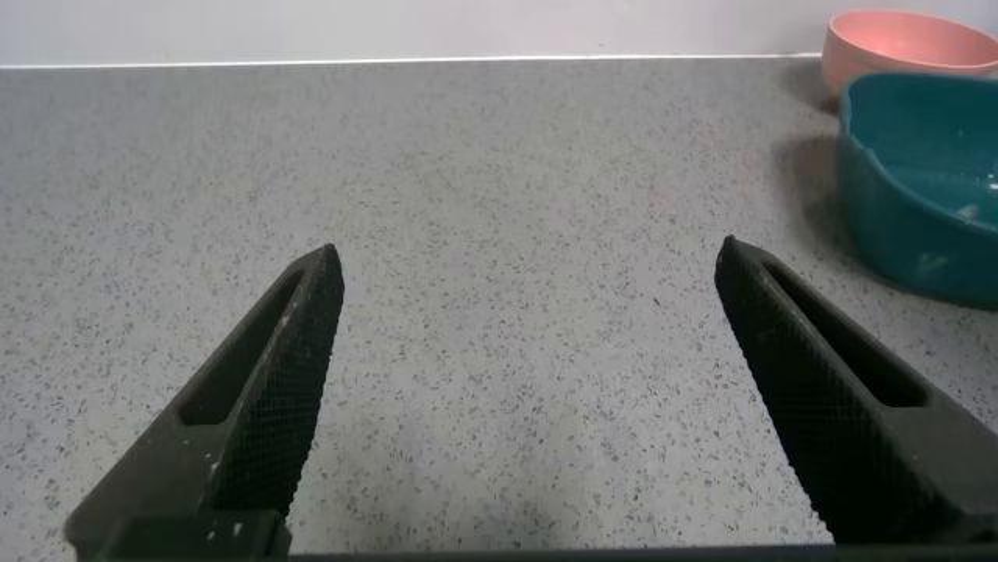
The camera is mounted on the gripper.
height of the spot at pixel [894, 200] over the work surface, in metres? 0.062 m.
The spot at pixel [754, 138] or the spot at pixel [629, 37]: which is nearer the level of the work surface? The spot at pixel [754, 138].
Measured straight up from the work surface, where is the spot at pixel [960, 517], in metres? 0.177 m.
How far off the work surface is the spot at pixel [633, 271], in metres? 0.000 m.
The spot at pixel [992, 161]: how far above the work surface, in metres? 0.024 m.
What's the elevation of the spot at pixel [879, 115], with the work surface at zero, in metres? 0.049 m.
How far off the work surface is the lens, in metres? 0.241 m.
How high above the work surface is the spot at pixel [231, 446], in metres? 0.173 m.
